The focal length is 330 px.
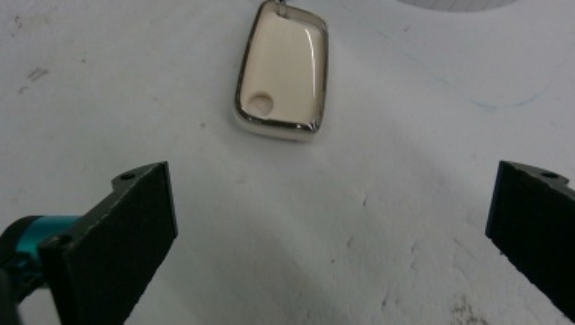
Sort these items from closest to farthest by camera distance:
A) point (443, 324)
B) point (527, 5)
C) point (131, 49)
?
point (443, 324), point (131, 49), point (527, 5)

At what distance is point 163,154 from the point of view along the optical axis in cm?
14.7

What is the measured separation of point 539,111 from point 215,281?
17.8 cm

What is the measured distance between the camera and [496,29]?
0.587 ft

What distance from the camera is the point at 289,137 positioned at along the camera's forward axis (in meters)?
0.15

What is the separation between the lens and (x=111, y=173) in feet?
0.47

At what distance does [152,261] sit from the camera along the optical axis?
0.08m

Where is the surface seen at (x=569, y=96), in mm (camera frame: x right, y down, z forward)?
(148, -35, 169)

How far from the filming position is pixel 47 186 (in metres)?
0.14

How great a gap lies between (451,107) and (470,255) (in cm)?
7.2

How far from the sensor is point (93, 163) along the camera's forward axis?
5.65 inches

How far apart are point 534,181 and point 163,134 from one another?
0.14m

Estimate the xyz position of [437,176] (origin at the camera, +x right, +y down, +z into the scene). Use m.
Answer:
(0.070, 0.007, 0.152)

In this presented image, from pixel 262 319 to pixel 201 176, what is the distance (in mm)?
64

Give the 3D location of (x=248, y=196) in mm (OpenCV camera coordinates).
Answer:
(-17, 15, 144)

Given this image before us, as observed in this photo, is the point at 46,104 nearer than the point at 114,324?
No

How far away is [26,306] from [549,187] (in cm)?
16.0

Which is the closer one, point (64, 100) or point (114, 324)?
point (114, 324)

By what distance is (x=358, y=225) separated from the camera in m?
0.14

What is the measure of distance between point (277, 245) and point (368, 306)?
1.76 inches

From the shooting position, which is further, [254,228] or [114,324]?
[254,228]

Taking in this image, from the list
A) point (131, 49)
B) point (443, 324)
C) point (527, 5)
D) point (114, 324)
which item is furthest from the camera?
point (527, 5)

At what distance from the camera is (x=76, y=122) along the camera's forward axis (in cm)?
14.9
